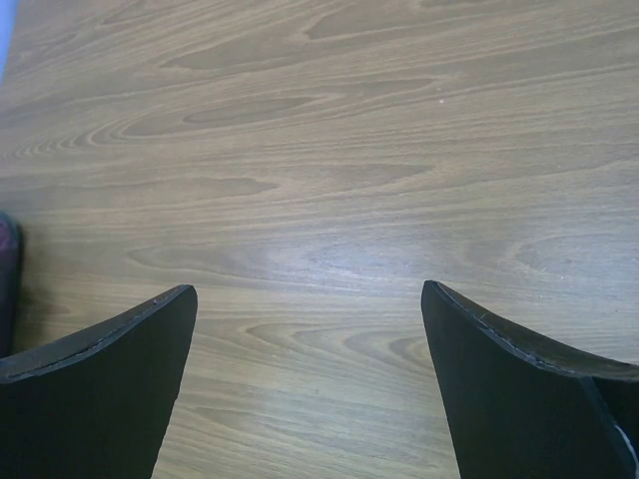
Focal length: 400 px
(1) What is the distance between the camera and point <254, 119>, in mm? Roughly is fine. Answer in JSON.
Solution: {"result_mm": 380}
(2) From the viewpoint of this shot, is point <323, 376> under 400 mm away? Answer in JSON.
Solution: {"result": true}
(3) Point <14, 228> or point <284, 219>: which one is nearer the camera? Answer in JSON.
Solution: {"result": "point <284, 219>"}
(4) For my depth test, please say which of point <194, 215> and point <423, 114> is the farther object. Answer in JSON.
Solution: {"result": "point <194, 215>"}
